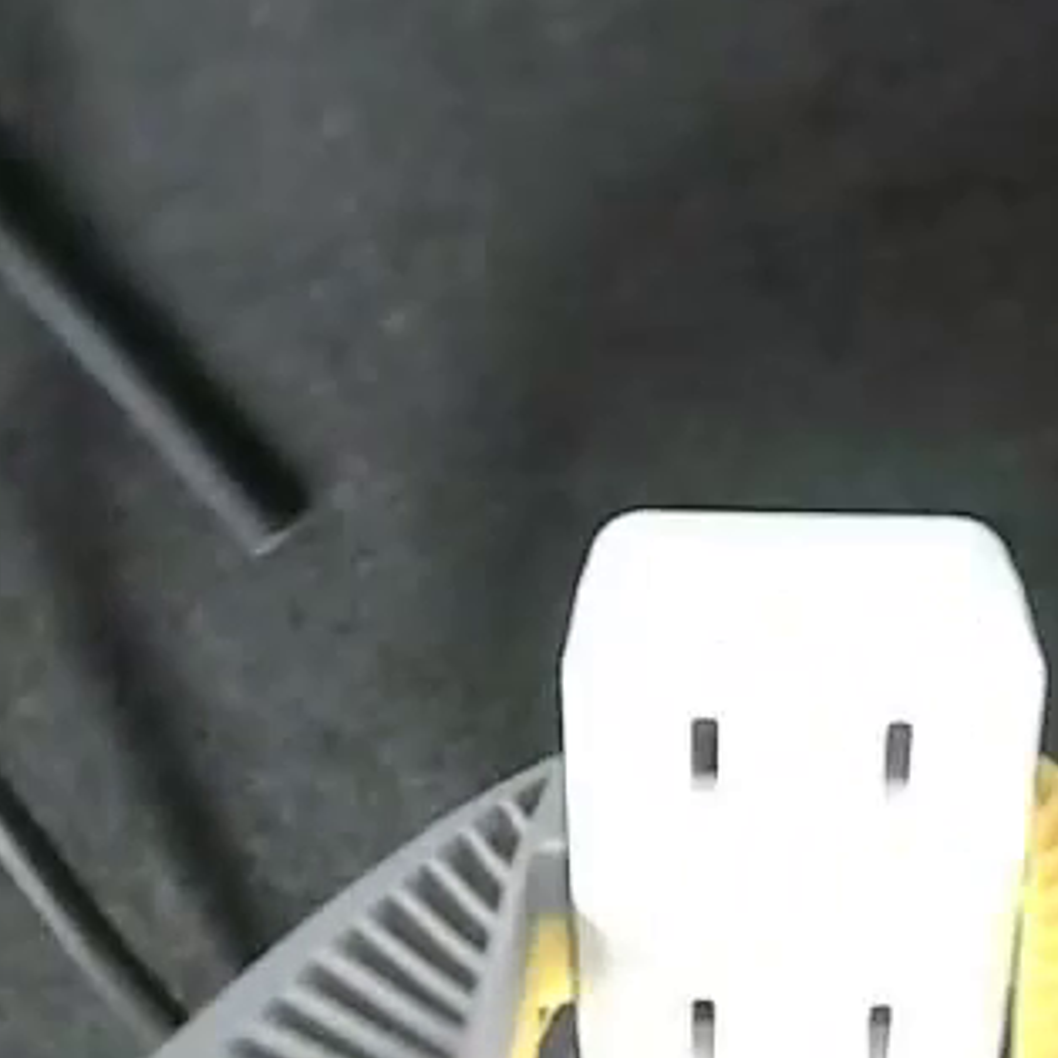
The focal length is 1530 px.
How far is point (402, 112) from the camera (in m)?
0.102
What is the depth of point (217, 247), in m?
0.106
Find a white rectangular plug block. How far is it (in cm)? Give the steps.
Location: (803, 699)
Endpoints: (571, 869), (1019, 869)
Size in the image = 1019 − 571 = 448 px
True size ≈ 3.0 cm
Distance from the camera = focal length × true size / size in the image = 1530 × 3.0 / 448 = 10.2 cm
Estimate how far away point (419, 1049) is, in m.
0.092
